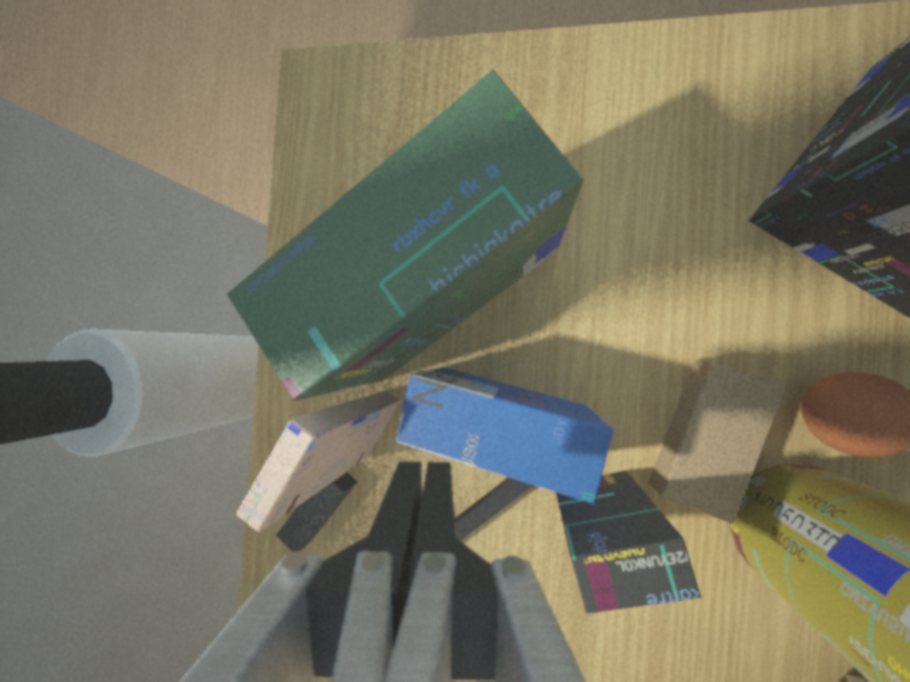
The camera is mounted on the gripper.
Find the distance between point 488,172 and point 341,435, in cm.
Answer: 12.6
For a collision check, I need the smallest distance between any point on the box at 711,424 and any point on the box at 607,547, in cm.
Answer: 1.0
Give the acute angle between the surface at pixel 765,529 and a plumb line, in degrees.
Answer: 0
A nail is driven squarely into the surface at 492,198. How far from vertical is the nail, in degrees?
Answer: 0
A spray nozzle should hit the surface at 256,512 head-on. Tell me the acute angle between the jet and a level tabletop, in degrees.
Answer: 90
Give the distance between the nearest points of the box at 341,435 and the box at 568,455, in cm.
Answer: 2.1
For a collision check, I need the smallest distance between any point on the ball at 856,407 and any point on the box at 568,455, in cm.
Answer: 10.1
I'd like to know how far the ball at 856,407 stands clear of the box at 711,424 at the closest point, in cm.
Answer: 1.3
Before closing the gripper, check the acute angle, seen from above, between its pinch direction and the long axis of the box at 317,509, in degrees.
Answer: 52
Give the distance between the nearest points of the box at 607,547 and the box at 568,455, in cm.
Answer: 1.4
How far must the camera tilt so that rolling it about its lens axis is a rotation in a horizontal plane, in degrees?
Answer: 10
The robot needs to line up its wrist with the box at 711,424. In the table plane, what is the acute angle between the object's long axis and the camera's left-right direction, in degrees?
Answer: 71
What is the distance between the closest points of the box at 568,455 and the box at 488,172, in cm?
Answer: 1.5
